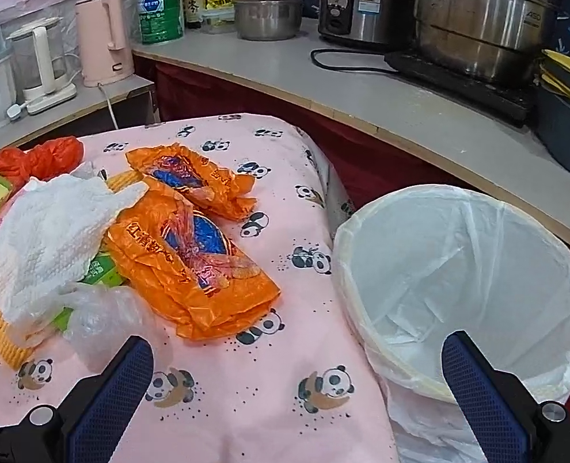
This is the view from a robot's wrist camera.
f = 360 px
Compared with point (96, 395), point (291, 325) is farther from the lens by 17 centimetres.
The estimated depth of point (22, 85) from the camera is 68 centimetres.
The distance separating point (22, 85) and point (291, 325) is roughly 93 centimetres.
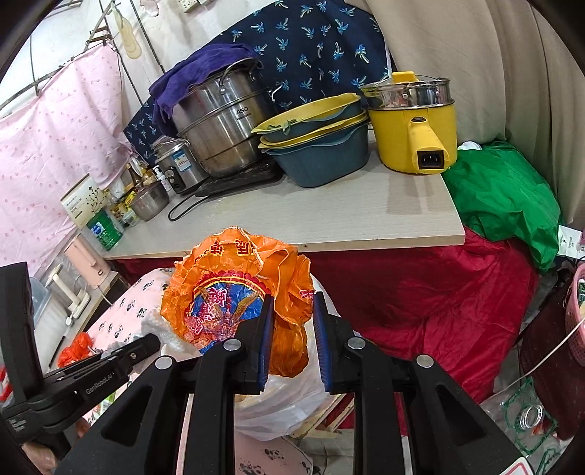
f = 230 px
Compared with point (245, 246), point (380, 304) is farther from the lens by 38 centimetres.
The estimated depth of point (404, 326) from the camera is 57 centimetres.
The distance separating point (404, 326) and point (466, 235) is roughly 33 centimetres.
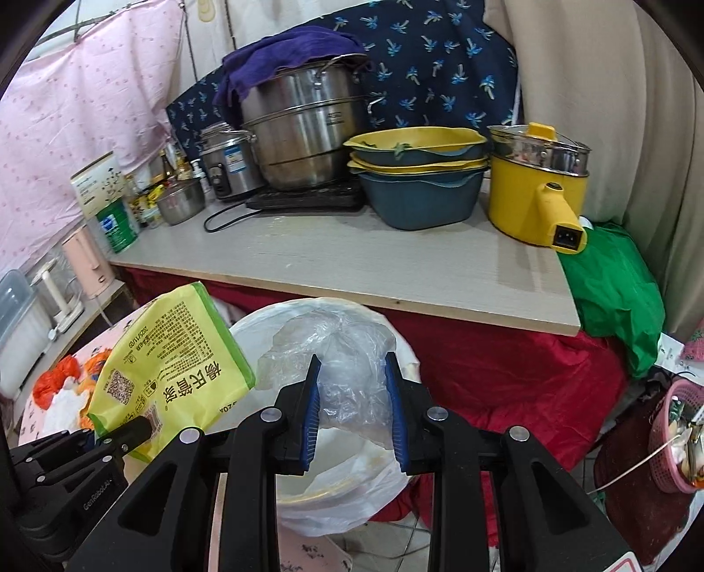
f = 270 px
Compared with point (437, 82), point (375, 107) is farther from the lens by 16 centimetres.
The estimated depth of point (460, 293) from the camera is 29 centimetres.
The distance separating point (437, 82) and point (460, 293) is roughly 61 centimetres.
